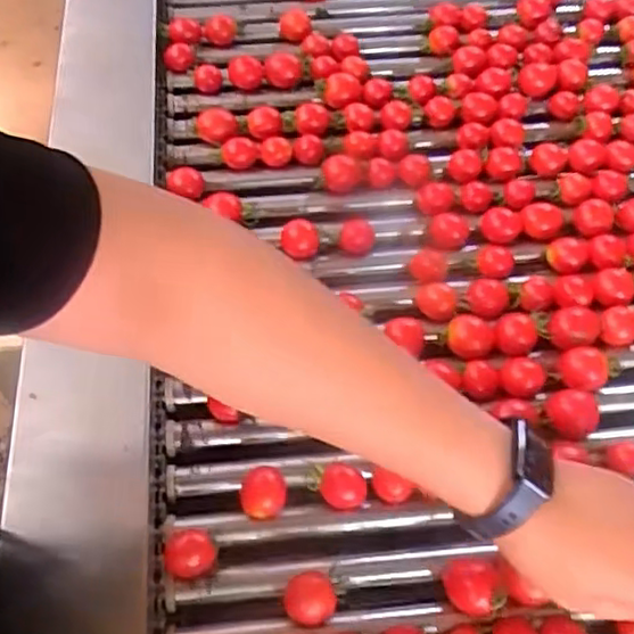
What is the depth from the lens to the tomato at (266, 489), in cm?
46.3
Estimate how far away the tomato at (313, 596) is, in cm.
42.7
